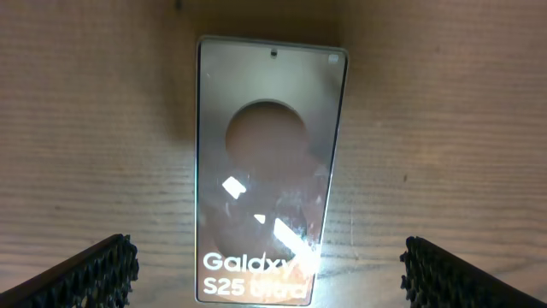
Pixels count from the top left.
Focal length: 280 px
Taking depth into account, the spot at (495, 188) and the spot at (345, 129) are 11.1 centimeters apart.
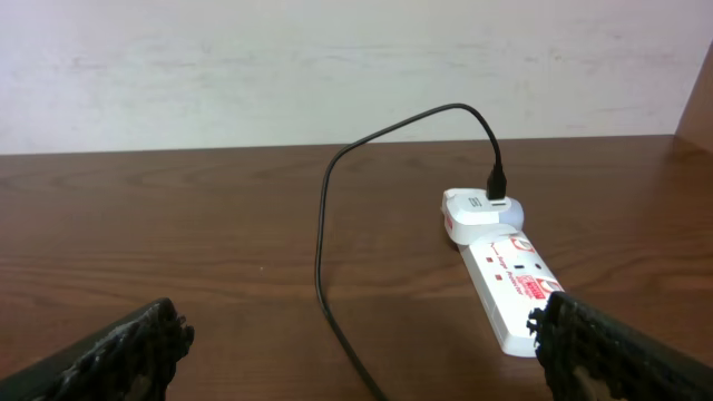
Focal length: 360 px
Taking depth into account, the spot at (614, 97) and the spot at (690, 326) are 44.1 centimeters apart.
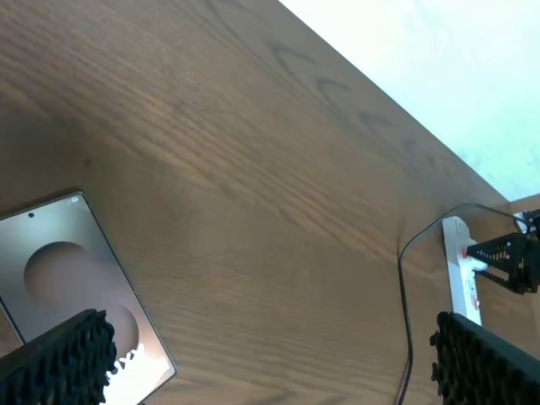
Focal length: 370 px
Taking depth into account, the spot at (45, 213) and the spot at (534, 64) are 77.6 centimeters apart.
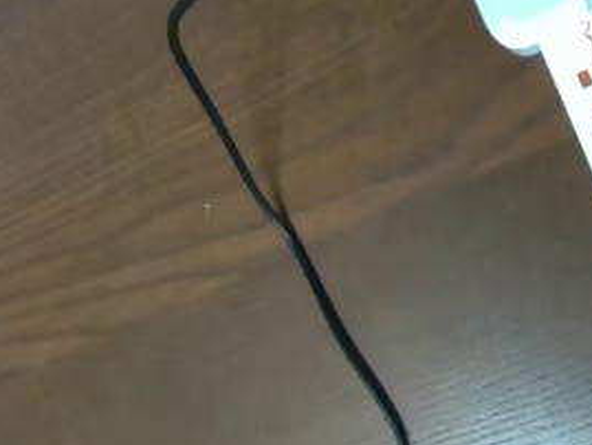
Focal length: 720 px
Taking depth into account, the spot at (397, 16) and the spot at (546, 261) are 14.3 centimeters apart.
